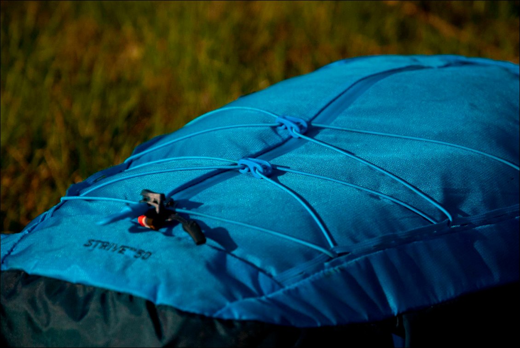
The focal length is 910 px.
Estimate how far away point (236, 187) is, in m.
0.78
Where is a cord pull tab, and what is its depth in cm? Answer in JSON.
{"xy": [190, 228], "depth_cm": 71.0}
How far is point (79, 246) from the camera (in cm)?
71.5
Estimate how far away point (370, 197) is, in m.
0.78
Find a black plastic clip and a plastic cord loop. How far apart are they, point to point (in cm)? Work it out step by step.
Black plastic clip: at (167, 216), depth ~ 73.2 cm
Plastic cord loop: at (255, 167), depth ~ 79.7 cm
Offset in the image plane ~ 8.1 cm
Depth offset = 79.7 - 73.2 = 6.5 cm
Straight-line distance = sqrt(offset in the image plane**2 + depth offset**2) = sqrt(8.1**2 + 6.5**2) = 10.4 cm
